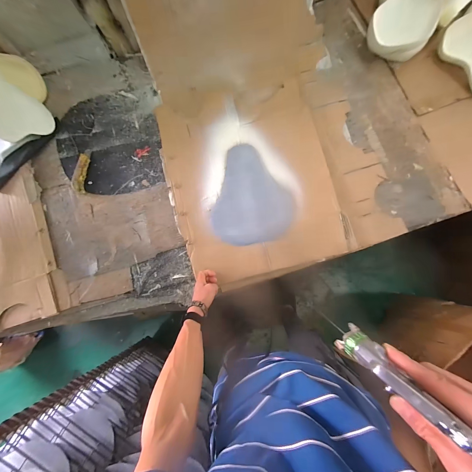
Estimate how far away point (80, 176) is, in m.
0.681
